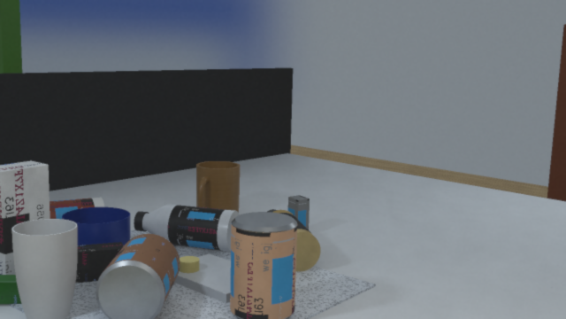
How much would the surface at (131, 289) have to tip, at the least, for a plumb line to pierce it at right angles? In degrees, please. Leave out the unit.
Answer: 90
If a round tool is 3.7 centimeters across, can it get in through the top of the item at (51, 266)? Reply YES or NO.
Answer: YES
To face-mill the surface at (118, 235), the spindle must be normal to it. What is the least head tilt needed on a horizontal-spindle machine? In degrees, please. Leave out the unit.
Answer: 1
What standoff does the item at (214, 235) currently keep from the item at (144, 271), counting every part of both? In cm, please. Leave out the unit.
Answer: 14.9
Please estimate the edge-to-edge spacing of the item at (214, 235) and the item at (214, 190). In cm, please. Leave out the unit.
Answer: 5.7
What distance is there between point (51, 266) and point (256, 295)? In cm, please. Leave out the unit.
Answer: 21.9
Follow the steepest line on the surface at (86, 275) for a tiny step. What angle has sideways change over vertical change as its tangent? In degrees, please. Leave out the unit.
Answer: 0
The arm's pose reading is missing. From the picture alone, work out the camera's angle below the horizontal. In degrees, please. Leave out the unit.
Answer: 10
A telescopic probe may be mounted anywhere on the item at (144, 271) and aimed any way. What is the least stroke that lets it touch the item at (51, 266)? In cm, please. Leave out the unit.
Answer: 3.0
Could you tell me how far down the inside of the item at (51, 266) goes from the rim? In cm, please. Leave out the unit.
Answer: 9.8
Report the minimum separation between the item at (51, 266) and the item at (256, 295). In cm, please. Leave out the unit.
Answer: 16.9
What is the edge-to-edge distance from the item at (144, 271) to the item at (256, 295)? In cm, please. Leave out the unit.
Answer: 6.6
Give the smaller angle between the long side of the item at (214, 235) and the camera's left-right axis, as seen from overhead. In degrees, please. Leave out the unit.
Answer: 16
